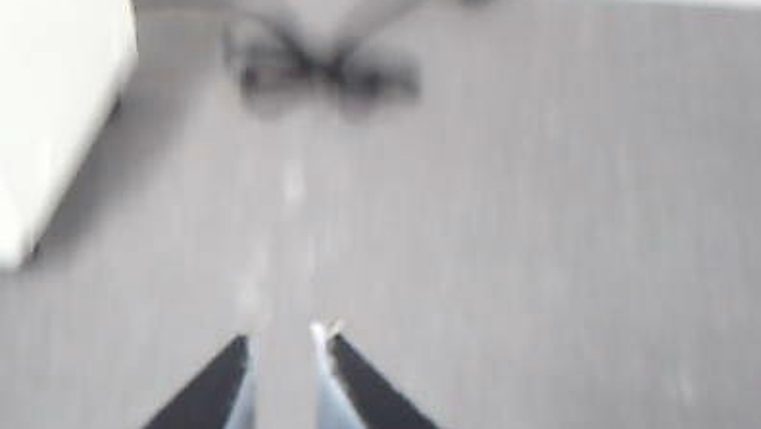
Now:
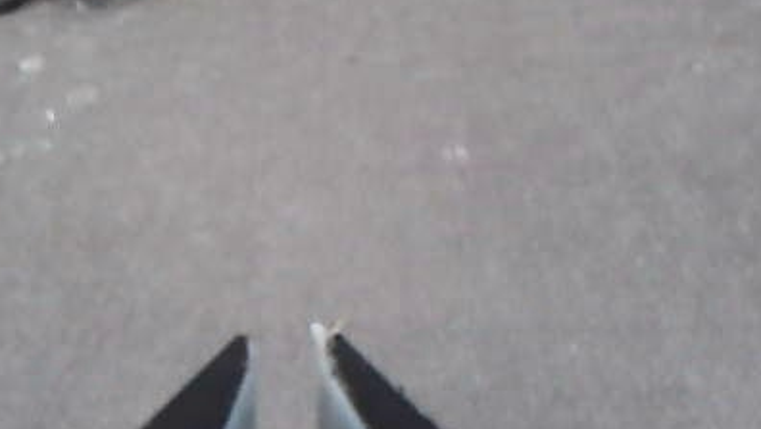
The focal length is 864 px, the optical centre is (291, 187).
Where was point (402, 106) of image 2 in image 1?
[637, 307]
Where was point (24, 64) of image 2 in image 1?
[292, 183]
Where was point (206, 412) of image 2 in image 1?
on the gripper
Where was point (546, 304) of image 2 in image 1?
out of view
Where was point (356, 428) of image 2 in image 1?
on the gripper
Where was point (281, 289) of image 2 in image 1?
out of view
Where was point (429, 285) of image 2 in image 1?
out of view
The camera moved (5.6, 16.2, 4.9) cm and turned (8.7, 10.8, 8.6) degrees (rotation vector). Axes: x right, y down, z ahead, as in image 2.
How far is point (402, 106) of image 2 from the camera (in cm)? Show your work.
Same point in image 1: (637, 307)
Lens distortion: small
Corrected for the turn = (637, 307) rotated by (-8.7, -10.8, -8.6) degrees = (489, 393)
Shift in y = 393 - 106 = 287 px
Pixels from centre = 393 - 187 = 206 px
Depth = (focal length * move down - pixels from centre * move ahead) / shift = (864 * 16.2 - 206 * 4.9) / 287 = (13996.8 - 1009.4) / 287 = 12987.4 / 287 = 45.3 cm
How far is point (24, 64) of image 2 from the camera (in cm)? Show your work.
Same point in image 1: (292, 183)
Lens distortion: small
Corrected for the turn = (292, 183) rotated by (-8.7, -10.8, -8.6) degrees = (136, 329)
Shift in y = 329 - 64 = 265 px
Pixels from centre = 329 - 187 = 142 px
Depth = (focal length * move down - pixels from centre * move ahead) / shift = (864 * 16.2 - 142 * 4.9) / 265 = (13996.8 - 695.8) / 265 = 13301 / 265 = 50.2 cm
